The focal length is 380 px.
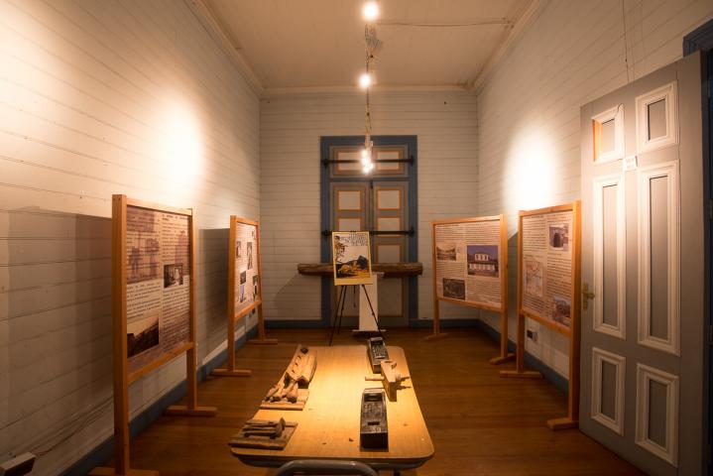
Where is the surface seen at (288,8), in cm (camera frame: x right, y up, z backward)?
(-73, 244, -405)

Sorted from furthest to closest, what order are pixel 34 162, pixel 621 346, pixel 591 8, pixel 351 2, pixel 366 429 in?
1. pixel 351 2
2. pixel 591 8
3. pixel 621 346
4. pixel 34 162
5. pixel 366 429

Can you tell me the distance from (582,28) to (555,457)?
3419 mm

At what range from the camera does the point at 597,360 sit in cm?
277

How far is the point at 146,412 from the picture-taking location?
303 cm

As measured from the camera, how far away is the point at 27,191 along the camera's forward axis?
1.96 m

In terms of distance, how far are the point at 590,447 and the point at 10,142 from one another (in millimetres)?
3985

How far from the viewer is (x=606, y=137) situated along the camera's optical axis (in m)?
2.70

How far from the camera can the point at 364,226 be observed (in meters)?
6.24

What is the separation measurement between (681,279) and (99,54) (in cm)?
381

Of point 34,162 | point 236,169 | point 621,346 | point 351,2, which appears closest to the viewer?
point 34,162

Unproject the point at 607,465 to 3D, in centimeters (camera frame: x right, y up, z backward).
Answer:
(164, -149, -249)

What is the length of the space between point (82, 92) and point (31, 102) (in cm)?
42

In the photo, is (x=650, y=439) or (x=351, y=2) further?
(x=351, y=2)

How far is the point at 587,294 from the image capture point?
2.85 m

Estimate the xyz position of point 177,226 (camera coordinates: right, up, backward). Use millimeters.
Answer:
(-1403, 89, -2982)

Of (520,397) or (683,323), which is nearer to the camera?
(683,323)

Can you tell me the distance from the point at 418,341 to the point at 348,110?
3774 mm

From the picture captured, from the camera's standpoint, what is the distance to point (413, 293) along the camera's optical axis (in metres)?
6.20

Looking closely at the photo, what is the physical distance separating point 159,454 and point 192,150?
2.69 m

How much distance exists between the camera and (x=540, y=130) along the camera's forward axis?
4.05m

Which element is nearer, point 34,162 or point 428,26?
point 34,162

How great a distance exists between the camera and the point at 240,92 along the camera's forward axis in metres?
5.35
